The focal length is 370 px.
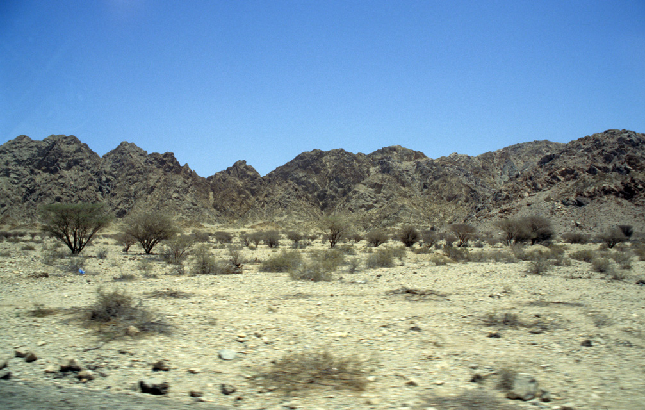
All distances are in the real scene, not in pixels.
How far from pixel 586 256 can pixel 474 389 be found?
21288mm

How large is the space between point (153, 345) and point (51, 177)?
3479 inches

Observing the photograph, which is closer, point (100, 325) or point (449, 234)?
point (100, 325)

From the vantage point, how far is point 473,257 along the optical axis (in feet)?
75.4

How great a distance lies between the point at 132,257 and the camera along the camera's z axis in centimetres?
2242

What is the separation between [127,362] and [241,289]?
21.0ft

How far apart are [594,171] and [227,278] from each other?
61.9 m

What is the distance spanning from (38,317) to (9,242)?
28.0m

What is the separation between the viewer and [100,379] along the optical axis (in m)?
4.98

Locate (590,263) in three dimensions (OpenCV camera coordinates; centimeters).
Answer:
(1472, 321, 2014)

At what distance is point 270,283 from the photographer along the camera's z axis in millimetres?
13375

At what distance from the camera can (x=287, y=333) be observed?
7.46 metres

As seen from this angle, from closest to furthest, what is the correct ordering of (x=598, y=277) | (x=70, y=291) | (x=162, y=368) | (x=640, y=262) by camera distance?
(x=162, y=368), (x=70, y=291), (x=598, y=277), (x=640, y=262)

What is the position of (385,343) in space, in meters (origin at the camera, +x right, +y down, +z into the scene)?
(1.20, 2.62, 6.95)

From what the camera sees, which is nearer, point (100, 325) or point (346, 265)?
point (100, 325)

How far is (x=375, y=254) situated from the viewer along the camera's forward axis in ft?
71.3

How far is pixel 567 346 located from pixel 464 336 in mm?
1730

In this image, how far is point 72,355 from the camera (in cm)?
563

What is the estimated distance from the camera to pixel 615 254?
22.6 m

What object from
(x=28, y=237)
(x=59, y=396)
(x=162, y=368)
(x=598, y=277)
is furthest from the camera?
(x=28, y=237)

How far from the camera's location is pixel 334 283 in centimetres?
1376

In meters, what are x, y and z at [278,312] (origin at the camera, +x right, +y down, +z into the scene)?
(-1.08, 2.67, 9.12)

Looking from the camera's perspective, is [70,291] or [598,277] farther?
[598,277]
